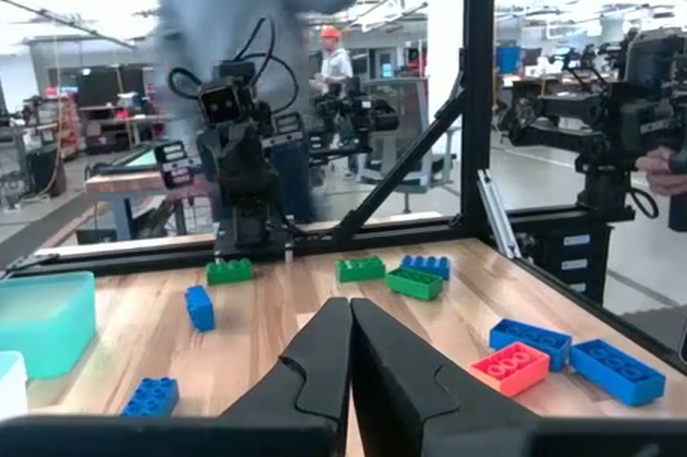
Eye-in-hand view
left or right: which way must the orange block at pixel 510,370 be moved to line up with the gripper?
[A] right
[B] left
[B]

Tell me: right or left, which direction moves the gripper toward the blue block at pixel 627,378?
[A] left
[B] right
[B]

